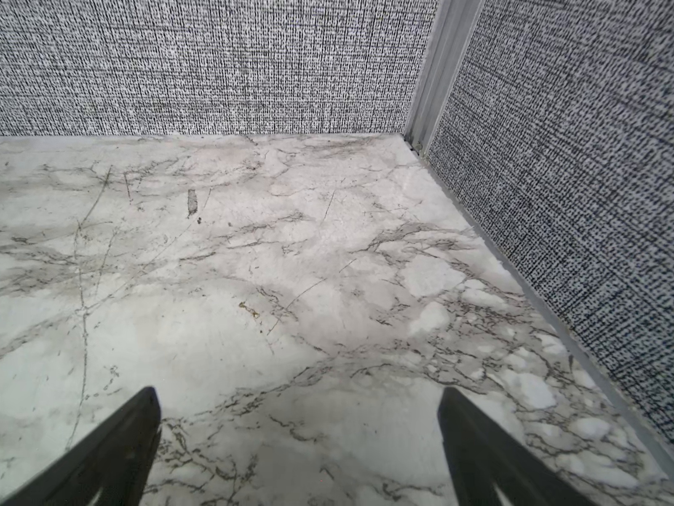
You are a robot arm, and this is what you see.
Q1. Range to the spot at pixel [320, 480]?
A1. 15.2 cm

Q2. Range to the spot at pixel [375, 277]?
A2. 25.0 cm

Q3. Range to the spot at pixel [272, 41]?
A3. 36.2 cm

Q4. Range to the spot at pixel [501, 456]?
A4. 7.4 cm

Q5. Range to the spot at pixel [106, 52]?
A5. 31.6 cm

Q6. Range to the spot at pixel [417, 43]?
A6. 41.3 cm

